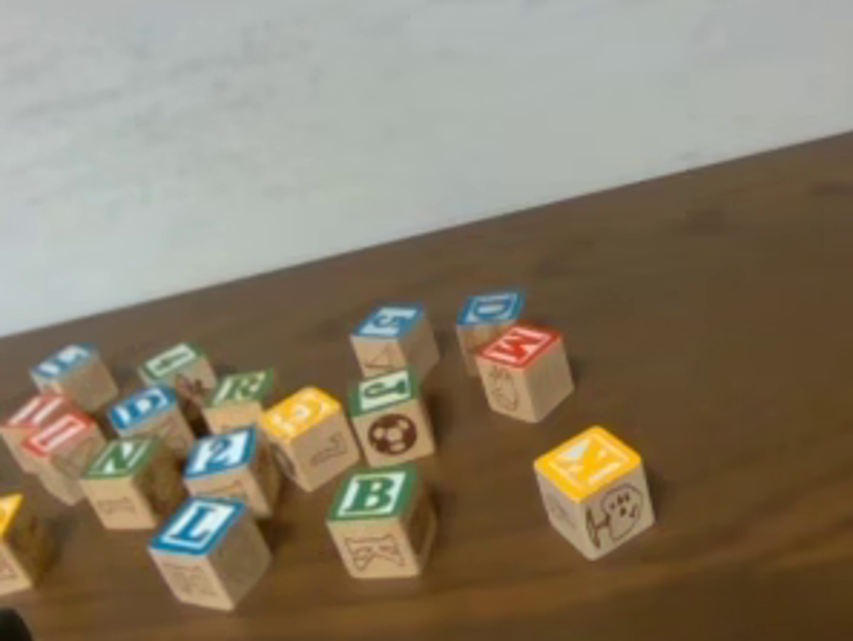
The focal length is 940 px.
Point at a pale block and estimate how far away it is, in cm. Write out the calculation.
Pixel: (524, 372)
Edges: (514, 325), (536, 421)
Apparent size = √((536 - 514)² + (421 - 325)²) = 98 px
True size ≈ 4.3 cm
Distance from the camera = focal length × true size / apparent size = 940 × 4.3 / 98 = 41.2 cm
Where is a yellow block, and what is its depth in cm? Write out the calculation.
Pixel: (595, 455)
Edges: (556, 482), (622, 441)
Apparent size = √((622 - 556)² + (482 - 441)²) = 78 px
True size ≈ 2.8 cm
Distance from the camera = focal length × true size / apparent size = 940 × 2.8 / 78 = 33.7 cm
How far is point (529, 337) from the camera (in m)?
0.414
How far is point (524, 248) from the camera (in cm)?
56.6
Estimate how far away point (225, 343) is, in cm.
55.7
